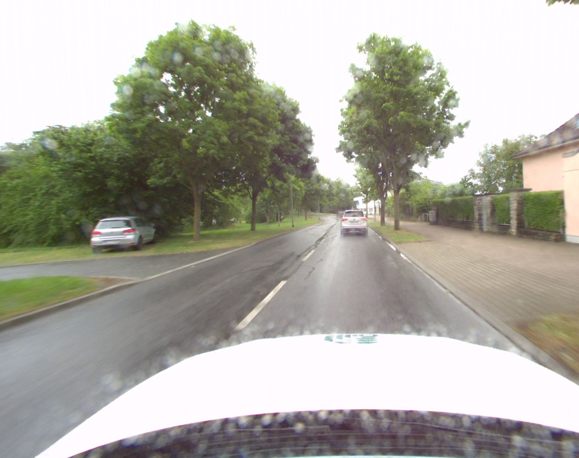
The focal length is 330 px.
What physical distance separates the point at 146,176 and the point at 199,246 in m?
5.60

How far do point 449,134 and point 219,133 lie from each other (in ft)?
41.8

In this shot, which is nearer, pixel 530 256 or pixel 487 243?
pixel 530 256

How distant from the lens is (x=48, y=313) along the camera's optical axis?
232 inches

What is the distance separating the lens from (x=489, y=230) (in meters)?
15.9

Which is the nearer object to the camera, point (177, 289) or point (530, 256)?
point (177, 289)

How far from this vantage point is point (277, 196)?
31.3 meters

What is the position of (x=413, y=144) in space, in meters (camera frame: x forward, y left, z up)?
(17.27, -7.01, 4.67)

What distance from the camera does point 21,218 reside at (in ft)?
68.3

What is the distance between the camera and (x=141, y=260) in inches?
509

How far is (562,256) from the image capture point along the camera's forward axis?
24.4 feet

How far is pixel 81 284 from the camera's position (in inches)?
298

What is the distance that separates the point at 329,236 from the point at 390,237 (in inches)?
165

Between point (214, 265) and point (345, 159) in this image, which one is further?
point (345, 159)

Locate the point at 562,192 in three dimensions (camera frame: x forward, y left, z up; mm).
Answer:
(10263, -9867, 1250)

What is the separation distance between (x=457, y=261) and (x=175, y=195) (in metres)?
16.0

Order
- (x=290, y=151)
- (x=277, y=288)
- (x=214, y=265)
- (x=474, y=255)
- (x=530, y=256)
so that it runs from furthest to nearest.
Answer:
(x=290, y=151), (x=214, y=265), (x=474, y=255), (x=530, y=256), (x=277, y=288)

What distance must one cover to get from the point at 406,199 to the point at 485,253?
28.0m

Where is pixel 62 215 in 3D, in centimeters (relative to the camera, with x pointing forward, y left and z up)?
(1877, 1102, 77)

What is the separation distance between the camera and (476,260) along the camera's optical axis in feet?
26.5

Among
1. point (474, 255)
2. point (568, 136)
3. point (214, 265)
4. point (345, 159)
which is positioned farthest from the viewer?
point (345, 159)

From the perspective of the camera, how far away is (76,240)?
20.7 metres

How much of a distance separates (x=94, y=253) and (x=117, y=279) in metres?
7.85
